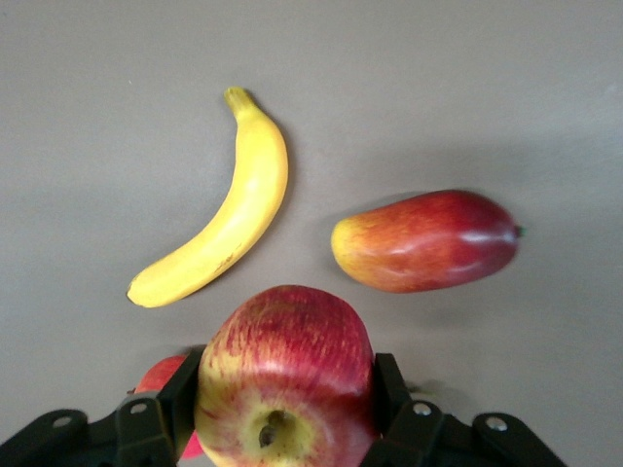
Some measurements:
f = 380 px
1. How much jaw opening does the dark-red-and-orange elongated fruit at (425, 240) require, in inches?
2.4
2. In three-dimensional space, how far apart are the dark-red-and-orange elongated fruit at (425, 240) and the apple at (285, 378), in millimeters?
140
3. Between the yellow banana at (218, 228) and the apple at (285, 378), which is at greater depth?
yellow banana
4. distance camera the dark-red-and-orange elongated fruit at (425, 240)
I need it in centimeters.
23.1
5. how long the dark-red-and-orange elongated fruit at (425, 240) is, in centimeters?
11.3
